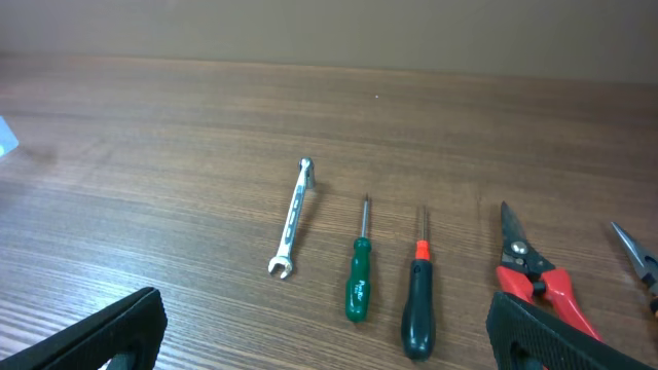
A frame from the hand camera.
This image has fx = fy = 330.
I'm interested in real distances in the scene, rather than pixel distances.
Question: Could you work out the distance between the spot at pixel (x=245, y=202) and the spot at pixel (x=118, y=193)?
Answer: 14.6 cm

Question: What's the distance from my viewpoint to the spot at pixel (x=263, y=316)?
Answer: 25.1 cm

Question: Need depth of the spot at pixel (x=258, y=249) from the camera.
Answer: 30.0 cm

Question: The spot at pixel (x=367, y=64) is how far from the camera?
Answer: 59.6 cm

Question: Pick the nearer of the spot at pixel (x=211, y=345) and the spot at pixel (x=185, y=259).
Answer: The spot at pixel (x=211, y=345)

